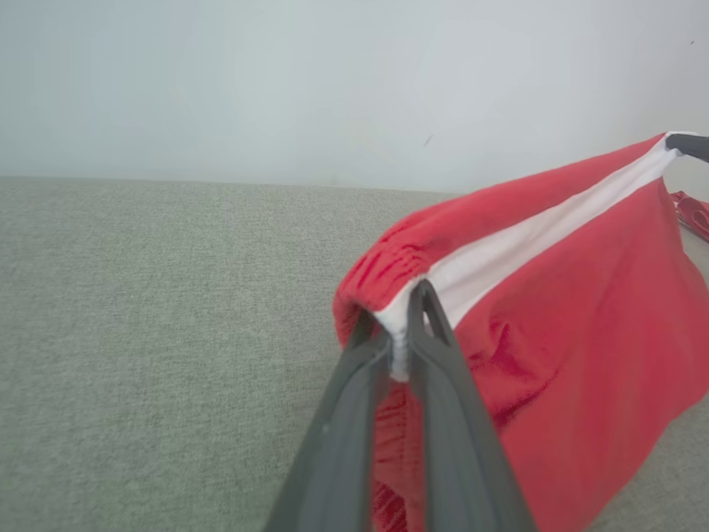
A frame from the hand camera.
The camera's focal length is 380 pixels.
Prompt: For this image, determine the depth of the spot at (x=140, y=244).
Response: The depth is 238 mm.

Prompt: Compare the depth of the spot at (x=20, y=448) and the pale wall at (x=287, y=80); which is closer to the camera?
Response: Should be the spot at (x=20, y=448).

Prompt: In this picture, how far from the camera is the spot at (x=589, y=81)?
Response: About 508 mm.

